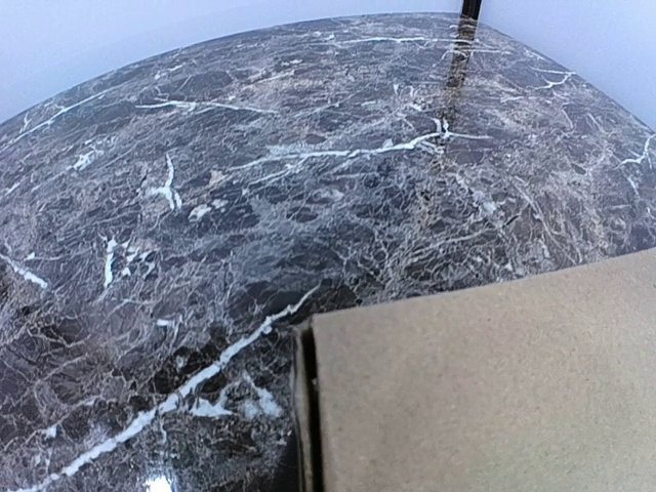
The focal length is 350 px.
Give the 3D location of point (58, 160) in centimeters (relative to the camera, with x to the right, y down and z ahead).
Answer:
(-26.1, -8.8, 27.9)

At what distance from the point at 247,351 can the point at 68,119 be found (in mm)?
377

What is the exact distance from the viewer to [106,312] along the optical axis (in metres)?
0.18

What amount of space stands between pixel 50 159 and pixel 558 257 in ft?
1.50

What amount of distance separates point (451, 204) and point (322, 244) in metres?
0.10

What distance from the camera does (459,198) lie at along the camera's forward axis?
0.772 feet

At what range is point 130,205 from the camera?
23.5cm

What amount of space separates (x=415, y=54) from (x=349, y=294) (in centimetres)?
36.9

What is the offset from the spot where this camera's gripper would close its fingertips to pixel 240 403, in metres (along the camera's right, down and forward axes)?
(-0.040, 0.019, 0.060)

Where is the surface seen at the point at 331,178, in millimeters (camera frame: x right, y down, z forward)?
(9, -49, 247)

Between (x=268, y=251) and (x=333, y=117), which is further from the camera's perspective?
(x=333, y=117)

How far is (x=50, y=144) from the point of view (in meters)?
0.30

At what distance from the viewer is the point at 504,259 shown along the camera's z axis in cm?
20.2

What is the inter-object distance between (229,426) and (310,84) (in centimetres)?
32.1

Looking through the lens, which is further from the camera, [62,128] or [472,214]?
[62,128]

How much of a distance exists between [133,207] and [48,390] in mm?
141

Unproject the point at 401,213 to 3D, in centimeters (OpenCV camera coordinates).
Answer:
(5.4, -2.2, 22.6)

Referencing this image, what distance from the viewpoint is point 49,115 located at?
348mm

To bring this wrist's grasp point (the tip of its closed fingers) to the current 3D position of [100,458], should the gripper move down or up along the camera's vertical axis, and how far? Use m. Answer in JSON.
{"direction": "down", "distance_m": 0.051}

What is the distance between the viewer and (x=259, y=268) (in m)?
0.20

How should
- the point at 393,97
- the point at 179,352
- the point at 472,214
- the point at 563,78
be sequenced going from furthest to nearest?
the point at 563,78
the point at 393,97
the point at 472,214
the point at 179,352

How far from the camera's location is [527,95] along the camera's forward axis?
34.9 cm

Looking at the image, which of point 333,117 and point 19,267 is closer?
point 19,267

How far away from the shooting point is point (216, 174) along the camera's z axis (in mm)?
252

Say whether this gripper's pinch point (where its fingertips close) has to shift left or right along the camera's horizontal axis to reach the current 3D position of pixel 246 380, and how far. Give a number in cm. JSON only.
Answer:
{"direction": "left", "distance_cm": 3.8}

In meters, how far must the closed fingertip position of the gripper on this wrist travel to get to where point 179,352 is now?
0.11

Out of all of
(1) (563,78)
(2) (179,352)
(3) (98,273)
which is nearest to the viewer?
(2) (179,352)
